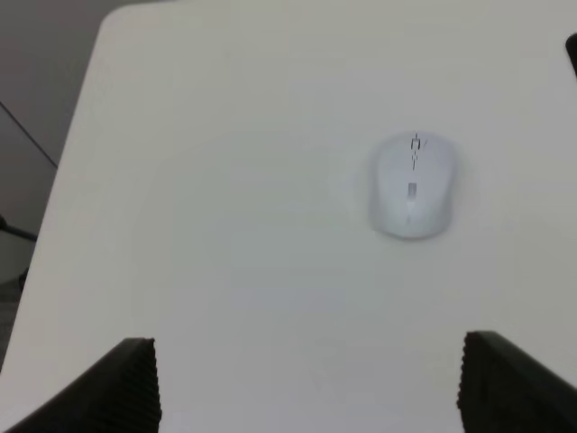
How far off is the point at (251, 126) from the mouse seen at (412, 185)? Give it in centimeters. Answer in a sentence. -> It's about 16.1 cm.
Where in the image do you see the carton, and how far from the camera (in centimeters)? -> I'd need a view that shows the carton, and this one doesn't.
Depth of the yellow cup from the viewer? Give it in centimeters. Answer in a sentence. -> I can't tell, because I don't see any yellow cup.
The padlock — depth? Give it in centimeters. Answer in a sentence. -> I can't see the padlock here.
